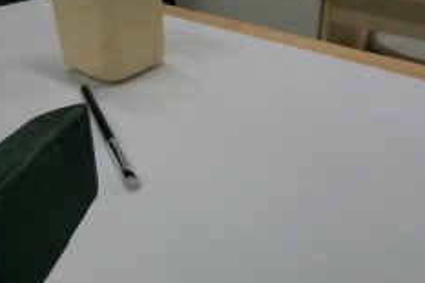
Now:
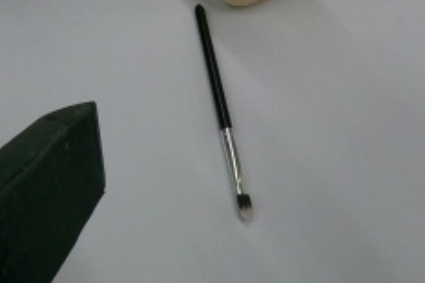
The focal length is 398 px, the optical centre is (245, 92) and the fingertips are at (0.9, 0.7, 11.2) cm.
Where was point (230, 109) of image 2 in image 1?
[113, 130]
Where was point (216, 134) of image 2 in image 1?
[102, 144]
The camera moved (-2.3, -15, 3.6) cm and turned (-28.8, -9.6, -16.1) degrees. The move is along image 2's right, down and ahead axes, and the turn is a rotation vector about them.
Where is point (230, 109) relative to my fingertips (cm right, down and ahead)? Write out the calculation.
Same point in image 1: (113, 130)
Lens distortion: small
Corrected for the turn = (113, 130) rotated by (28.8, 9.6, 16.1) degrees = (199, -107)
Parallax in y = -107 - 109 = -216 px
Pixels from centre = -107 - 92 = -199 px
Depth = (focal length · move down - pixels from centre · move ahead) / parallax = (398 · (-15) - (-199) · 3.6) / (-216) = (-5970 - (-716.4)) / (-216) = -5253.6 / (-216) = 24.3 cm
Right of the camera = (x - centre x) · depth / focal length = (230 - 245) · 24.3 / 398 = -0.9 cm
Down from the camera = (y - centre y) · depth / focal length = (109 - 92) · 24.3 / 398 = 1.0 cm
From the fingertips = (right, down, depth) - fingertips = (-0.9, 1.0, 24.3) - (0.9, 0.7, 11.2) = (-1.8, 0.3, 13.1) cm
Would the fingertips close on that exact spot? no
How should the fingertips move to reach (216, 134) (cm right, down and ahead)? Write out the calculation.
Same point in image 1: (102, 144)
Lens distortion: small
Corrected for the turn = (102, 144) rotated by (28.8, 9.6, 16.1) degrees = (185, -95)
Parallax in y = -95 - 134 = -229 px
Pixels from centre = -95 - 92 = -187 px
Depth = (focal length · move down - pixels from centre · move ahead) / parallax = (398 · (-15) - (-187) · 3.6) / (-229) = (-5970 - (-673.2)) / (-229) = -5296.8 / (-229) = 23.1 cm
Right of the camera = (x - centre x) · depth / focal length = (216 - 245) · 23.1 / 398 = -1.7 cm
Down from the camera = (y - centre y) · depth / focal length = (134 - 92) · 23.1 / 398 = 2.4 cm
From the fingertips = (right, down, depth) - fingertips = (-1.7, 2.4, 23.1) - (0.9, 0.7, 11.2) = (-2.6, 1.7, 11.9) cm
Would the fingertips close on that exact spot? no
